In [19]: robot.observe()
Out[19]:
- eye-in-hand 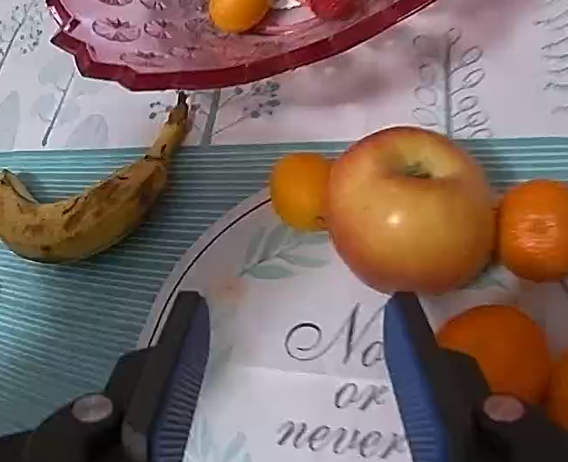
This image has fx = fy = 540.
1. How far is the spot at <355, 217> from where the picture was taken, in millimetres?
180mm
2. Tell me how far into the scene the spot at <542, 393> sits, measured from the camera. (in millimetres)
162mm
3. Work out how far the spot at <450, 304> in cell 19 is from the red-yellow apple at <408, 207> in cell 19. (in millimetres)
61mm
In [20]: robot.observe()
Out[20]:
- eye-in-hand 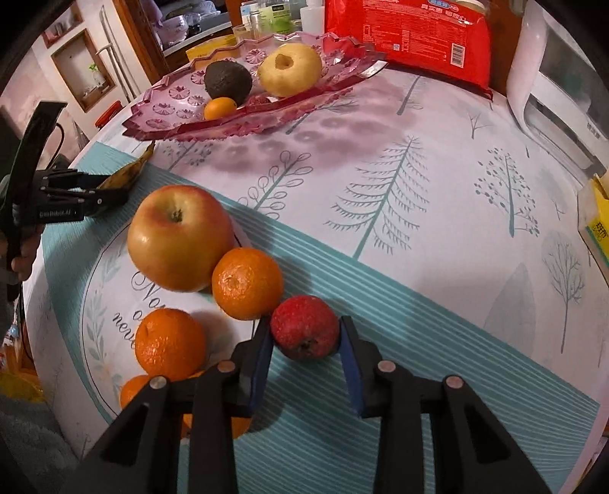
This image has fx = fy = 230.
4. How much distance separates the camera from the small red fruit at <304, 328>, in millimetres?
101mm
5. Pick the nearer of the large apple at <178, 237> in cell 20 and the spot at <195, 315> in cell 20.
the large apple at <178, 237> in cell 20
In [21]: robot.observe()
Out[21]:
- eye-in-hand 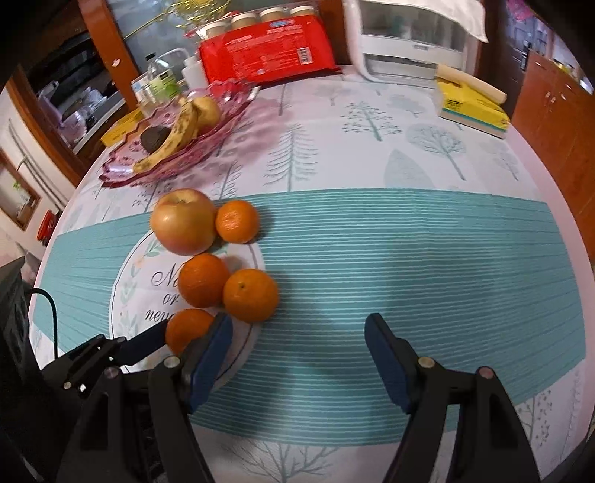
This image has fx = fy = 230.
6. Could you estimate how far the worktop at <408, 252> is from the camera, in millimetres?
179mm
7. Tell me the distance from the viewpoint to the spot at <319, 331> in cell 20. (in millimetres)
102mm
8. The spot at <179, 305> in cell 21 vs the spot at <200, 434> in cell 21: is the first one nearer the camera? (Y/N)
N
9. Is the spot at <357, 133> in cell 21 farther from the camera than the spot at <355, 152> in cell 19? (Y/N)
Y
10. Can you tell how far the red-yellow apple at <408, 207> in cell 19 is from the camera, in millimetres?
171mm
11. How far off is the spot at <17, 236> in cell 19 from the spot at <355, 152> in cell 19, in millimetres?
187mm
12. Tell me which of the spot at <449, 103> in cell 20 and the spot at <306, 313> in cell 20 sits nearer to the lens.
the spot at <306, 313> in cell 20
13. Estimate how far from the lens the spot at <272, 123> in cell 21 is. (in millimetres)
308mm
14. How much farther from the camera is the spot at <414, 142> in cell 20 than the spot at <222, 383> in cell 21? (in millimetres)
30mm
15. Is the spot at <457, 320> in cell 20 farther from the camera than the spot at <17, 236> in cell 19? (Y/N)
N
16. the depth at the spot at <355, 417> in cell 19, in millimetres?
205mm
